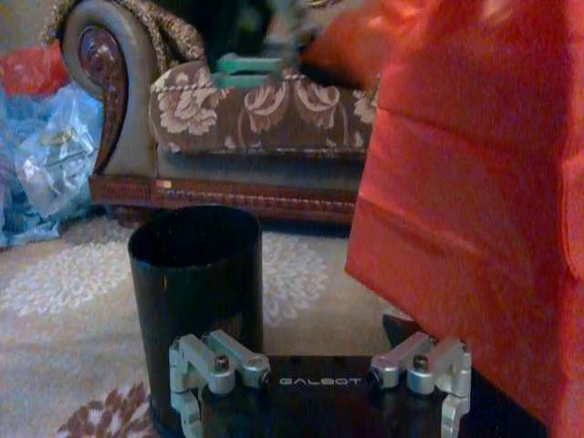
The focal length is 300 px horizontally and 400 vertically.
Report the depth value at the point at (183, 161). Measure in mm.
1038 millimeters
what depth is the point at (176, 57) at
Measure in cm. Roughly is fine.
103 centimeters
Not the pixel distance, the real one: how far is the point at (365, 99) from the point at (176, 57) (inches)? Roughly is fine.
26 inches
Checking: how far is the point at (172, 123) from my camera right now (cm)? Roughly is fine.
92 centimeters
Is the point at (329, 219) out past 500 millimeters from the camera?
Yep
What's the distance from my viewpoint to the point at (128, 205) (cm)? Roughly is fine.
111 centimeters
